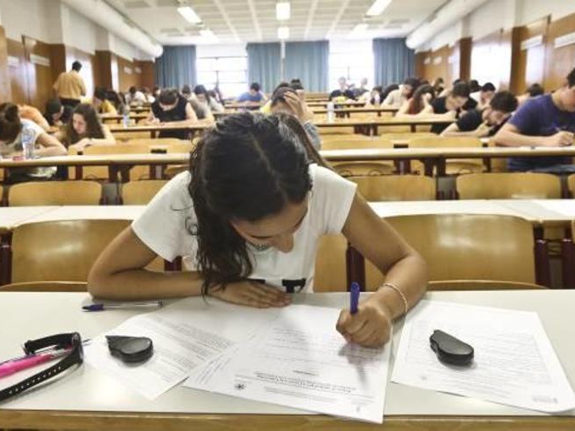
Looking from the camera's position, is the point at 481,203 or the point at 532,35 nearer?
the point at 481,203

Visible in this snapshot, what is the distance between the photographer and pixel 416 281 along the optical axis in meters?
1.21

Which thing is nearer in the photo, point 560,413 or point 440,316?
point 560,413

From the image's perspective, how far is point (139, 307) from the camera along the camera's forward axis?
121cm

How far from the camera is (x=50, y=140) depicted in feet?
14.5

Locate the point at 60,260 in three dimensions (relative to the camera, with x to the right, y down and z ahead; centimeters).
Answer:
(-76, 15, 178)

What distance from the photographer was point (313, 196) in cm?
132

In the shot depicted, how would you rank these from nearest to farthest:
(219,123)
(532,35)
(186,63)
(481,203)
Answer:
(219,123)
(481,203)
(532,35)
(186,63)

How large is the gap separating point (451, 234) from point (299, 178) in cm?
84

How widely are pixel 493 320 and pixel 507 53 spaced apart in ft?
36.8

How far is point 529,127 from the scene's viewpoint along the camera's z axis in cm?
386

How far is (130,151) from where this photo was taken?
176 inches

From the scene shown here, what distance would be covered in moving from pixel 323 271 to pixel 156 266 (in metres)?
0.56

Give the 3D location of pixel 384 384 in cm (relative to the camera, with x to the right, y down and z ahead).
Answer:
(15, 27, 87)

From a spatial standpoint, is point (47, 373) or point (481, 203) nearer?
point (47, 373)

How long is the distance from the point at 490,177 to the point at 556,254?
77cm

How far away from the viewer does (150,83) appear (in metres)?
19.2

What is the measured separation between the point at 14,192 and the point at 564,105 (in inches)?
138

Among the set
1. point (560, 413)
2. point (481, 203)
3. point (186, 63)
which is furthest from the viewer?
point (186, 63)

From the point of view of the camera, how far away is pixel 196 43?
1922cm

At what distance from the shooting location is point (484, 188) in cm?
283

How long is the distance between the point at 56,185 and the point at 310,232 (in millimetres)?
2001

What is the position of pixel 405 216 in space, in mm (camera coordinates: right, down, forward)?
(379, 3, 1767)
